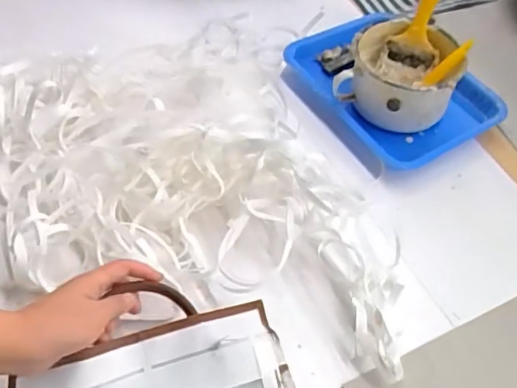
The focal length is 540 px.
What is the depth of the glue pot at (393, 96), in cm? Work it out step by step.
Opposite edges: (432, 25), (380, 128)
Real size ≈ 15.9 cm
Apparent size = √((432 - 380)² + (128 - 25)²) = 115 px
Distance = focal length × real size / apparent size = 540 × 15.9 / 115 = 74.7 cm
